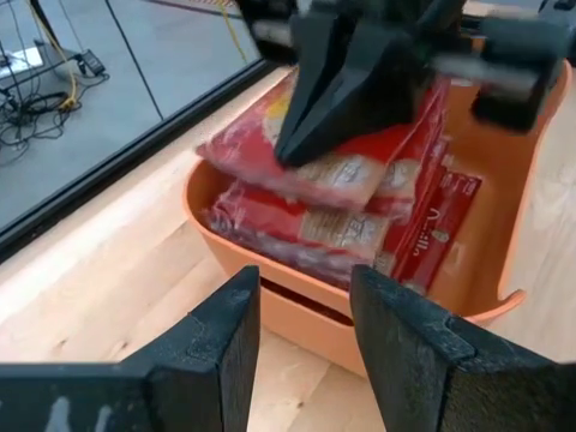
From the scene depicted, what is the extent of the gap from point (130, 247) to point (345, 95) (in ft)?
0.830

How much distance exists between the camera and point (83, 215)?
390 millimetres

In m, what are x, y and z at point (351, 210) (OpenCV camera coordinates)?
(0.033, -0.003, 0.205)

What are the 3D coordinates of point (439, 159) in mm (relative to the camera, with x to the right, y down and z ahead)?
(116, -44, 304)

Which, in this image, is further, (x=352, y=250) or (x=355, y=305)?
(x=352, y=250)

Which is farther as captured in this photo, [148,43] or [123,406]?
[148,43]

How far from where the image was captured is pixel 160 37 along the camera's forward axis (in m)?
2.920

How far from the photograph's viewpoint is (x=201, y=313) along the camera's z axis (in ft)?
0.242

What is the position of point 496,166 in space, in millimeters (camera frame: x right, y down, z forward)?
(184, -44, 350)

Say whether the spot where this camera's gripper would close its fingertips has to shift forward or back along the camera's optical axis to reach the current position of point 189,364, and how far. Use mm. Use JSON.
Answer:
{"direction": "back", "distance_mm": 54}

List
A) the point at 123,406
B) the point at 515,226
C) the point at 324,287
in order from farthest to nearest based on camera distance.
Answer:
the point at 515,226
the point at 324,287
the point at 123,406

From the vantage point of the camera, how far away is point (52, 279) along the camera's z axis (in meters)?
0.335

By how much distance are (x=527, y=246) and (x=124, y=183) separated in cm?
39.4

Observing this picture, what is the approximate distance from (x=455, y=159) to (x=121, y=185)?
345mm

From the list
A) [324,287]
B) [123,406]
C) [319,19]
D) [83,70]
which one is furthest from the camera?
[83,70]

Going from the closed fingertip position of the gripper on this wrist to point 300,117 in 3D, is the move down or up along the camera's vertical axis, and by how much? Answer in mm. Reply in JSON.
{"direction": "up", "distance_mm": 71}

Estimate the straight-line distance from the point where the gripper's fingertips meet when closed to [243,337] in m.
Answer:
0.038

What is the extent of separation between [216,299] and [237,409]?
0.071 feet

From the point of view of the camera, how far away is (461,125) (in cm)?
36.0

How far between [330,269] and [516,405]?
5.90 inches

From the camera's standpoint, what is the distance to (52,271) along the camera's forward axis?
0.341 metres

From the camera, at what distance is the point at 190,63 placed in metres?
2.565

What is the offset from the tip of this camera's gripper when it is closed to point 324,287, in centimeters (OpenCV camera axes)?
(1.1, 1.2, 6.6)

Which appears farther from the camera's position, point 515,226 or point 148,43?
point 148,43

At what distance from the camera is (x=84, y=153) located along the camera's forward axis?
1950 millimetres

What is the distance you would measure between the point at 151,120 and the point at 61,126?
53.8 cm

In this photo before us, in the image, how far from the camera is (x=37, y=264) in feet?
1.140
